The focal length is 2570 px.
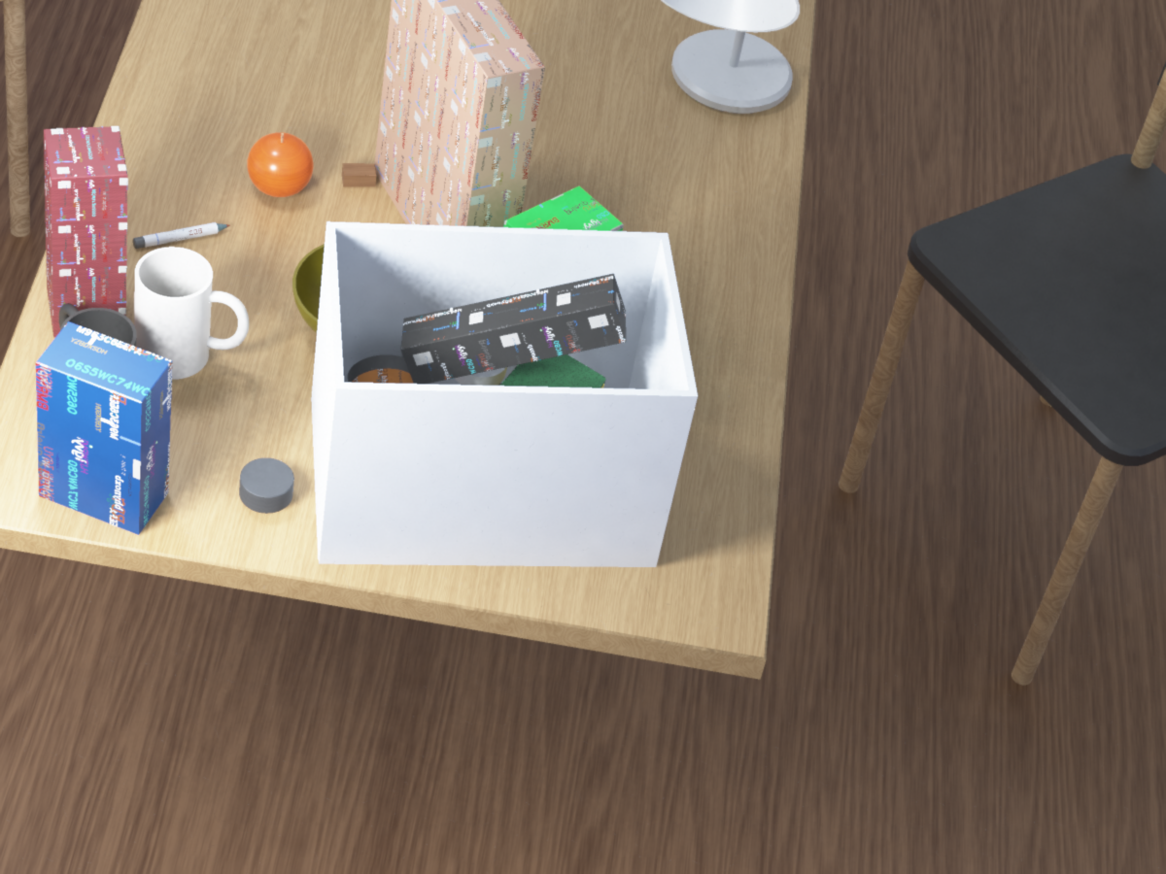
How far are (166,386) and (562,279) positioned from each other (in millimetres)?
368

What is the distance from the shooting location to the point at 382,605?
2.240 meters

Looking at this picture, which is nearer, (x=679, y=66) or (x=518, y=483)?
(x=518, y=483)

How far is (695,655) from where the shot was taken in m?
2.242

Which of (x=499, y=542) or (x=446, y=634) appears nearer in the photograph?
(x=499, y=542)

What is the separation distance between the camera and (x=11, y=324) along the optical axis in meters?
3.586

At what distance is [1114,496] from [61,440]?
1897 mm

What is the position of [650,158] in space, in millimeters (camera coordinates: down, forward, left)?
(-290, 2679, -70)

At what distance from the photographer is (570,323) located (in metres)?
2.189

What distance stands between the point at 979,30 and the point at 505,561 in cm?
237.7

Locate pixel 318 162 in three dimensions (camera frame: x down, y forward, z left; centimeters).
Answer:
(-27.8, 260.3, 26.8)

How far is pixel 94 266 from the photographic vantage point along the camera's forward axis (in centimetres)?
233.0

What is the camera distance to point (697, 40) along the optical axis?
110.18 inches

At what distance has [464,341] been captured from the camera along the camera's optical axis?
2.202 m

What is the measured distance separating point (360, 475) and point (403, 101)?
18.91 inches

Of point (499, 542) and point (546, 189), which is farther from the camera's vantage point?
point (546, 189)

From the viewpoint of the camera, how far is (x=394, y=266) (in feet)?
7.399
